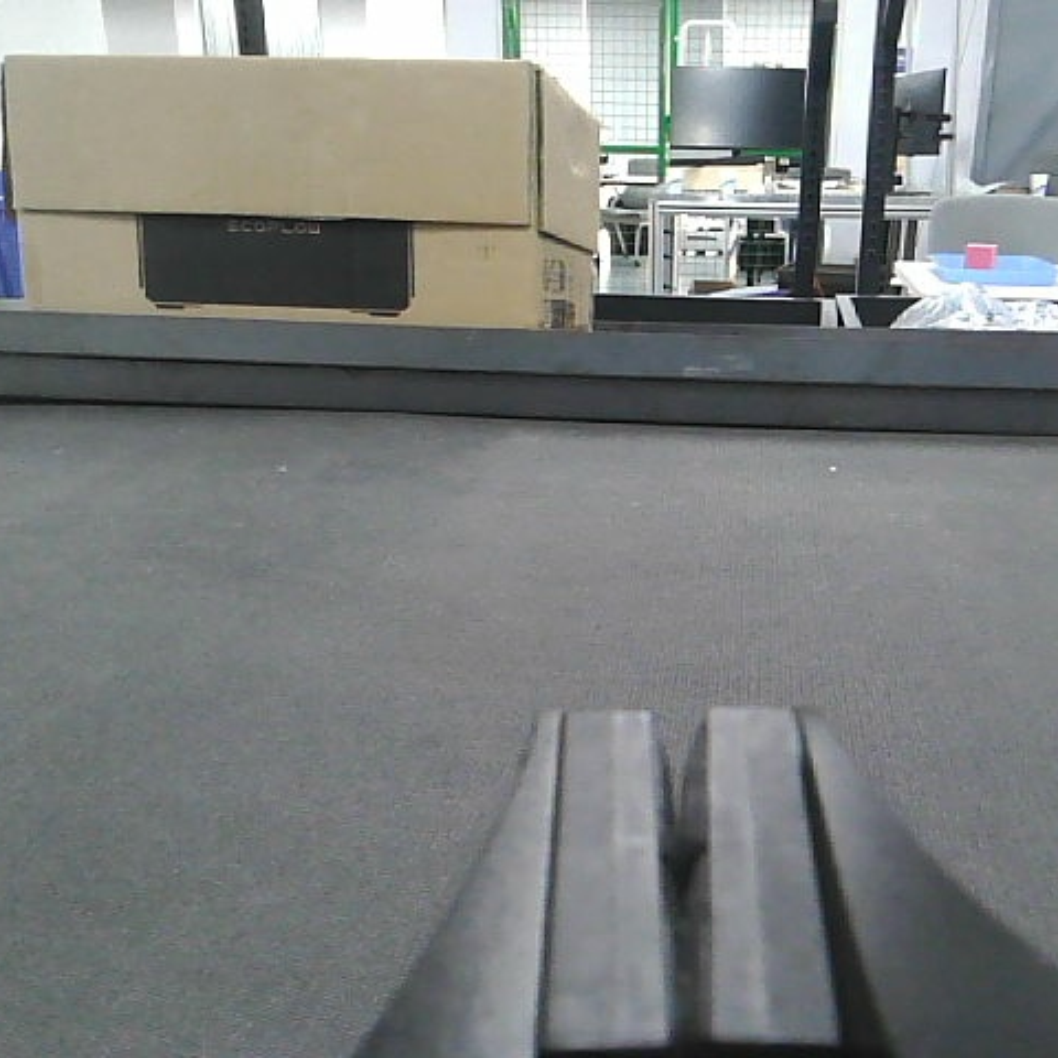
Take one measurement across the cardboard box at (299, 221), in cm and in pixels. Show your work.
Real size ≈ 21.0 cm
Opposite edges: (298, 318), (303, 60)
Size in the image = √((303 − 298)² + (318 − 60)²) = 258 px
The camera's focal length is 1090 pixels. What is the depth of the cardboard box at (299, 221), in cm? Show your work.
Depth = focal length × real size ÷ size in the image = 1090 × 21.0 ÷ 258 = 88.7 cm
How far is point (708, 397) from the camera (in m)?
0.92
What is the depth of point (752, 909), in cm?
8.5
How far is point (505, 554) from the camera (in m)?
0.64
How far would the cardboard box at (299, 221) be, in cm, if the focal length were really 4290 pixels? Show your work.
Depth = focal length × real size ÷ size in the image = 4290 × 21.0 ÷ 258 = 349.2 cm
